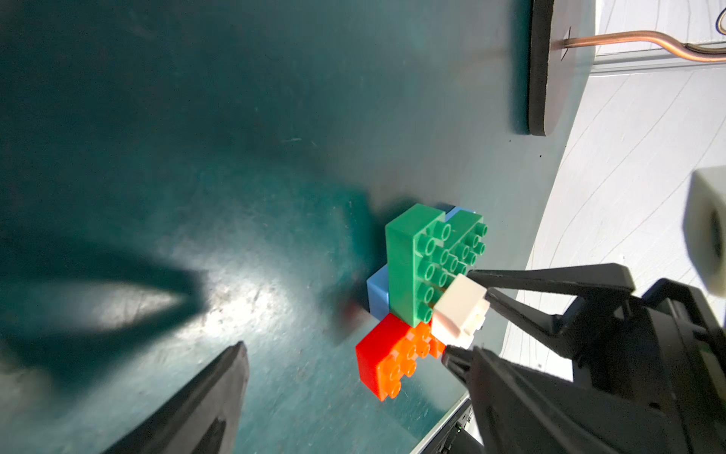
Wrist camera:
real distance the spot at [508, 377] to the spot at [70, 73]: 13.9 cm
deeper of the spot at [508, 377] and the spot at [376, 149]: The spot at [376, 149]
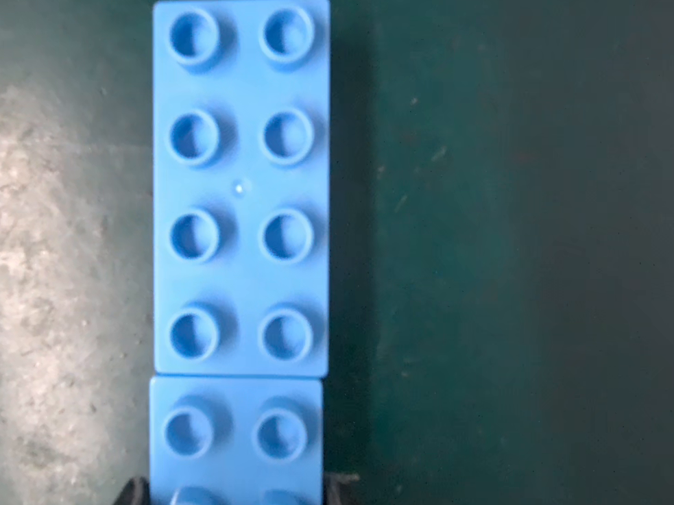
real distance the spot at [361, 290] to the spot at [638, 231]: 6.1 cm
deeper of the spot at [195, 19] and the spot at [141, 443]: The spot at [141, 443]
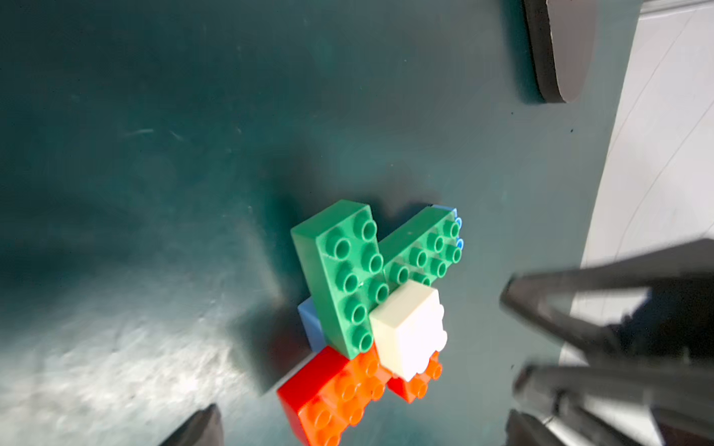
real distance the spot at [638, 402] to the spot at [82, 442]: 19.5 cm
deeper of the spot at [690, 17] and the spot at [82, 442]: The spot at [690, 17]
